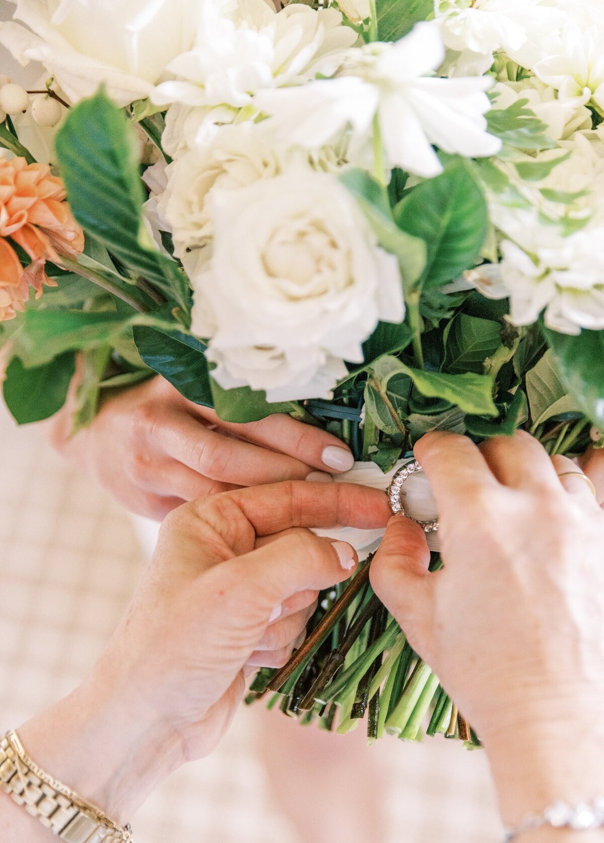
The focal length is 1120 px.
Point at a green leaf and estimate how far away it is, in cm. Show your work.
Pixel: (113, 192)
Edge pixels: (76, 105), (182, 308)
Span in the image = sqrt((182 - 76)^2 + (308 - 105)^2) = 229 px
Physical span: about 7.8 cm
Distance from the camera = focal length * physical span / span in the image = 1120 * 7.8 / 229 = 38.1 cm
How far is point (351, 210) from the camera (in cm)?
36.0
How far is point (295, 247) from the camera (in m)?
0.367
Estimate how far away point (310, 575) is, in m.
0.477
